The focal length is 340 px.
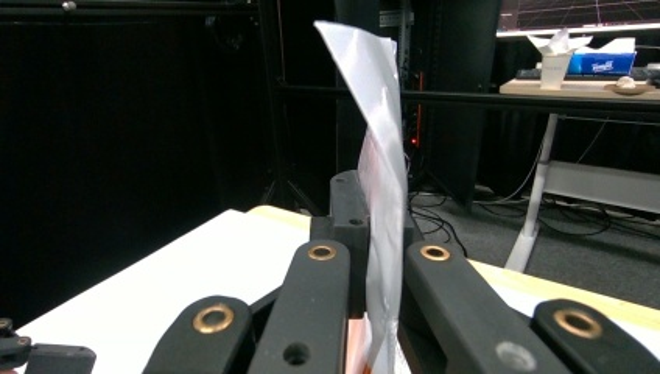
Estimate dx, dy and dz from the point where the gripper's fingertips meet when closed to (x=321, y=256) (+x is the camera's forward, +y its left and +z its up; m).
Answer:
(-0.039, 0.011, -0.009)

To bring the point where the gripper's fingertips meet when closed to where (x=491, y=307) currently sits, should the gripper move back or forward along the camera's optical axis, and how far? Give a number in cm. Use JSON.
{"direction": "back", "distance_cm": 5.6}

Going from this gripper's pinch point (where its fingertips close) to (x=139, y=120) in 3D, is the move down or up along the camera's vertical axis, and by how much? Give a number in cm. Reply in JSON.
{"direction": "up", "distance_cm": 21.3}

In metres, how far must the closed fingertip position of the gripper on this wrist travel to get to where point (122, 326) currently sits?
0.397

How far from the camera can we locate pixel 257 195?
1.559m

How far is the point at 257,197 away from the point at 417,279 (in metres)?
1.534

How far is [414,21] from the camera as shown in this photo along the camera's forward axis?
178.5cm

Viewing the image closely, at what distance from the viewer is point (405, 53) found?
6.086 feet

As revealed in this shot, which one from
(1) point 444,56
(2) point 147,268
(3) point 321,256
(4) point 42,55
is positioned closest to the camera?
(3) point 321,256

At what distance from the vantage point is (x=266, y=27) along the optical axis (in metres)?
1.191

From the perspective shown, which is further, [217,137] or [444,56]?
[444,56]

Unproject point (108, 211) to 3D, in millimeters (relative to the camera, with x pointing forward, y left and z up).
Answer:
(1023, 673, -74)

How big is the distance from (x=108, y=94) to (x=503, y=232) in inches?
65.97

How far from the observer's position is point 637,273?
1318mm

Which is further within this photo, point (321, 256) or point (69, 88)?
point (69, 88)

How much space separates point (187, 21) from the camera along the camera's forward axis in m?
1.119

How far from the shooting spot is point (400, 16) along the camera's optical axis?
1.787 meters

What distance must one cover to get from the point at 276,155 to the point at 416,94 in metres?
0.658

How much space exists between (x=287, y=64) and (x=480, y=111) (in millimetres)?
830

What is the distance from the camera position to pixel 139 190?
3.590ft

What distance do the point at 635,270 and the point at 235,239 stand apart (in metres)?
1.596

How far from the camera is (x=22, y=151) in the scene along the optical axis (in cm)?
83.0

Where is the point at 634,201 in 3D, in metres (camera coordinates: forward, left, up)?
(1.284, -1.166, -0.058)

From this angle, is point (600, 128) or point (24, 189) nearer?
point (24, 189)

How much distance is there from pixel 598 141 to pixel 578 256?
1.641 feet

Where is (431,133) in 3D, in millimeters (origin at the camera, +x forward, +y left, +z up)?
(1845, -559, 291)

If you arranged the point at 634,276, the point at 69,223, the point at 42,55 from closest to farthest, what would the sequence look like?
1. the point at 42,55
2. the point at 69,223
3. the point at 634,276
